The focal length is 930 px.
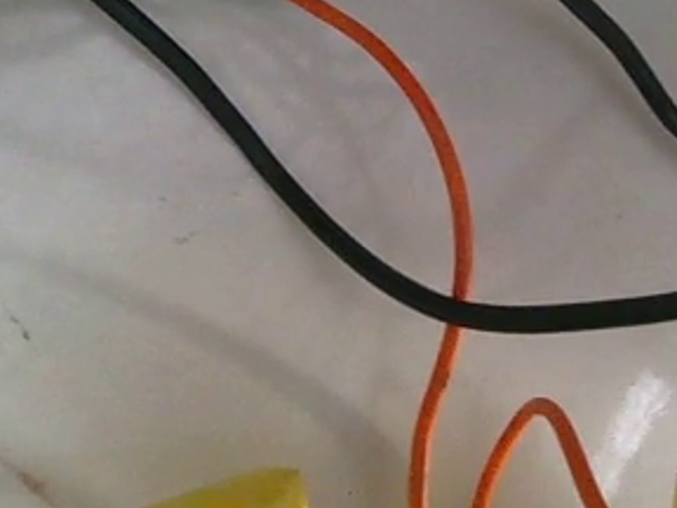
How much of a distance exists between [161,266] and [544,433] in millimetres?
49

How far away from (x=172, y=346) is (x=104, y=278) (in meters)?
0.010

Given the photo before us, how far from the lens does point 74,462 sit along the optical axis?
0.104 metres

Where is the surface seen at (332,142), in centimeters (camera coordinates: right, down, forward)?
(-0.1, -1.3, 10.9)

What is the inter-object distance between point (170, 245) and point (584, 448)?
5.4 centimetres

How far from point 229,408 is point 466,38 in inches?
2.03

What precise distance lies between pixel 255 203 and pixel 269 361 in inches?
0.70

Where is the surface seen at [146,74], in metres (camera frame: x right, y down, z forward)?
(-0.021, -0.020, 0.107)

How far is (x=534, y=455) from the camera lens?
0.111 m

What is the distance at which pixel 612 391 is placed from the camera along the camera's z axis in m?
0.113

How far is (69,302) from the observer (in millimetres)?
104

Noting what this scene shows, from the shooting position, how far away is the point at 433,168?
4.36 inches

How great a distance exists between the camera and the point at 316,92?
109 mm

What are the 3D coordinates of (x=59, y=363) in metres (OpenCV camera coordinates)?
(-0.029, 0.011, 0.104)

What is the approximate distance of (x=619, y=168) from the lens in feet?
0.375

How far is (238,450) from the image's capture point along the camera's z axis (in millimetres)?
106

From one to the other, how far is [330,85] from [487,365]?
3.8cm

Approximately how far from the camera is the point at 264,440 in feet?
0.350
